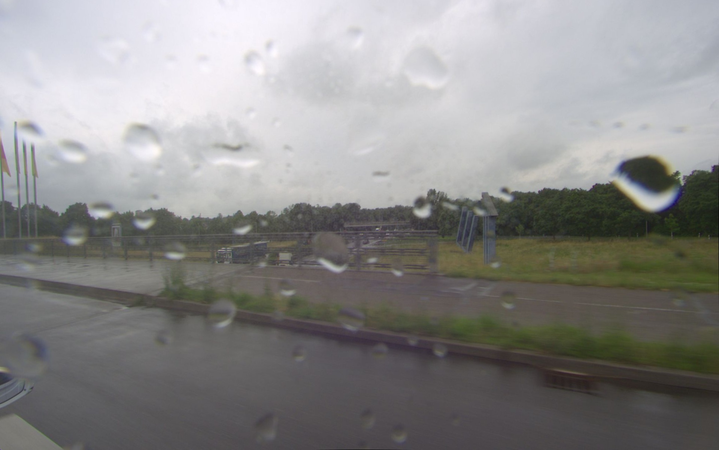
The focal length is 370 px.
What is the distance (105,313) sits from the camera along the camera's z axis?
6774 millimetres

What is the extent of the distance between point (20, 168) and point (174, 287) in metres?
76.4

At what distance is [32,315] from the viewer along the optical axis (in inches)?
265

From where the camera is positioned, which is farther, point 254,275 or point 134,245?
point 134,245

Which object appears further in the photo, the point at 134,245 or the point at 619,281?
the point at 134,245

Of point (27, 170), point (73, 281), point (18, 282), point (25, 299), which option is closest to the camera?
point (25, 299)

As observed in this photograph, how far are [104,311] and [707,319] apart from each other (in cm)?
1000

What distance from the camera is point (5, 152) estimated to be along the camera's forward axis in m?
65.6

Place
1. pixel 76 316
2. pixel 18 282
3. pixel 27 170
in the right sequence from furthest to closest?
pixel 27 170 > pixel 18 282 > pixel 76 316

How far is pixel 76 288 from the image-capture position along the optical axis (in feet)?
32.1

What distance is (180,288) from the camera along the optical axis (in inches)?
301

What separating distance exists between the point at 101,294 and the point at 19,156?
7414cm

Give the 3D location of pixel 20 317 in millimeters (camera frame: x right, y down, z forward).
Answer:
(-6029, 1461, 6519)

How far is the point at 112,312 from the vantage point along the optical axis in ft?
22.3

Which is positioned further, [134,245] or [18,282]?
[134,245]

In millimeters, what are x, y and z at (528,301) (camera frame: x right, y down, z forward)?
(2933, 1166, 6406)

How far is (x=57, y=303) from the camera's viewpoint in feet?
25.6

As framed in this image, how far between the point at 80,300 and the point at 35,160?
3051 inches

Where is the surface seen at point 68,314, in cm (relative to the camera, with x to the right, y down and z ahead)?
(-533, 146, 672)

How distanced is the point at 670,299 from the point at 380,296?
16.3ft

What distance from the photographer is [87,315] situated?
676 cm

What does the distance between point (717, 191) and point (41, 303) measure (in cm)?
8808

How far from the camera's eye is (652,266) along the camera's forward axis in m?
9.48
